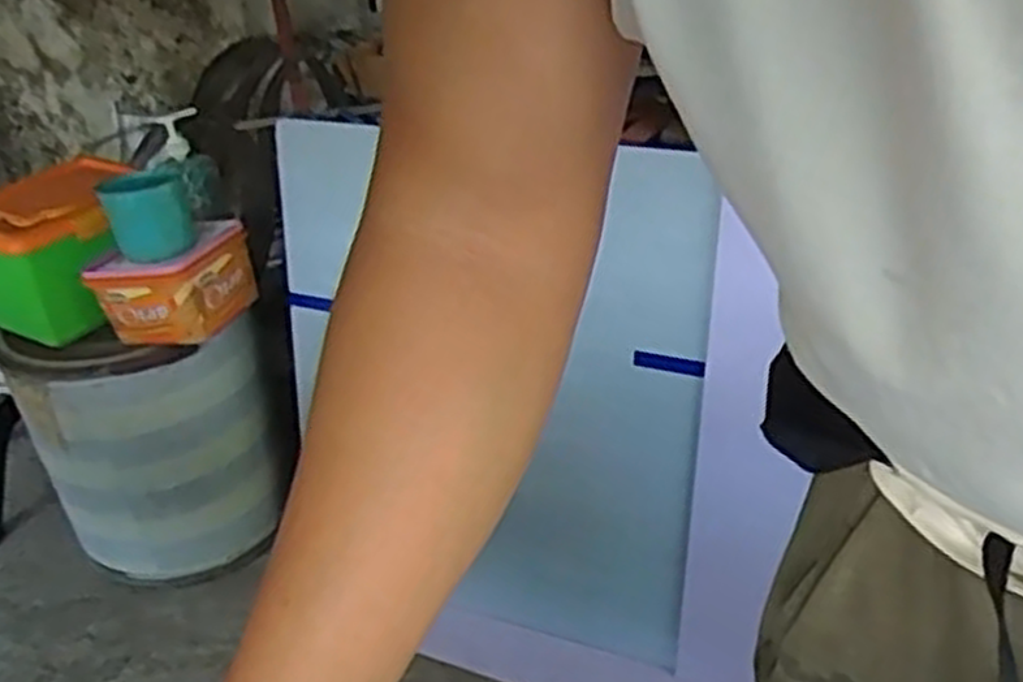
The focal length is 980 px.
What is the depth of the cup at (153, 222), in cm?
141.3
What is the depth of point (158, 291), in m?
1.427
